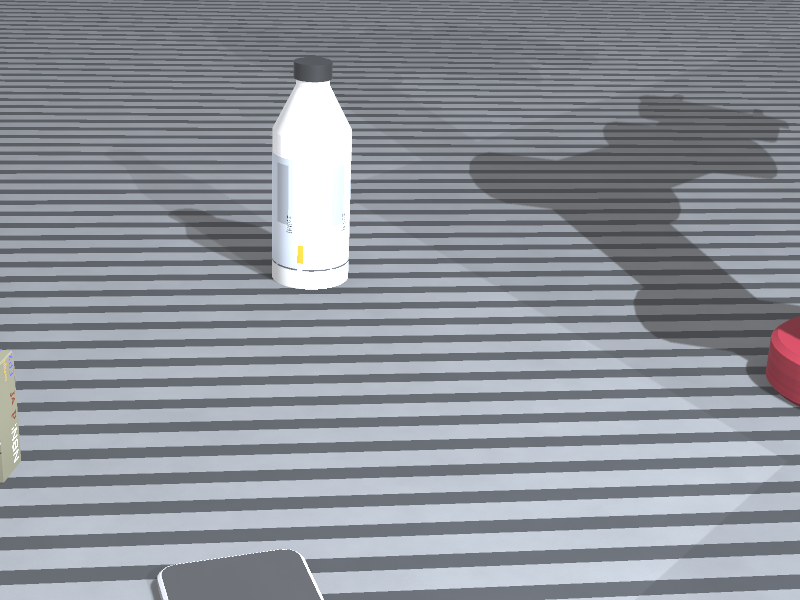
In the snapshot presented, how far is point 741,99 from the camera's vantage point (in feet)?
5.77

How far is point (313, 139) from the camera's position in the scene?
41.01 inches

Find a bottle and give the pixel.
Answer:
(311, 182)

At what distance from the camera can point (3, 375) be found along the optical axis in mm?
774

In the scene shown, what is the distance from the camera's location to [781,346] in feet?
3.06

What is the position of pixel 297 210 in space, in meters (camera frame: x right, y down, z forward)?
(-0.080, -0.070, 1.064)

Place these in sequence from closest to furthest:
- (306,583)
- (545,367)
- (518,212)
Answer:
(306,583) → (545,367) → (518,212)

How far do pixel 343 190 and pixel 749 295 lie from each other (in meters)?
0.34

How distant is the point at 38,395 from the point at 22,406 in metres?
0.02

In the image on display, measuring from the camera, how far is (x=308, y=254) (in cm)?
107.6

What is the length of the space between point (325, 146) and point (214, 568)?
1.413 feet

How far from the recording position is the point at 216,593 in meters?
0.68

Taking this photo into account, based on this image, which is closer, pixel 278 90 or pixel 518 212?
pixel 518 212

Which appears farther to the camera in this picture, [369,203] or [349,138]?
[369,203]

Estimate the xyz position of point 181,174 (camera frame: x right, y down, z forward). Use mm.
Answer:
(-217, -125, 1361)

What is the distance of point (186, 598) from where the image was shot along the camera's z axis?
0.68 meters

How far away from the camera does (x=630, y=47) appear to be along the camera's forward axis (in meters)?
2.05

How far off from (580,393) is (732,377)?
0.12m
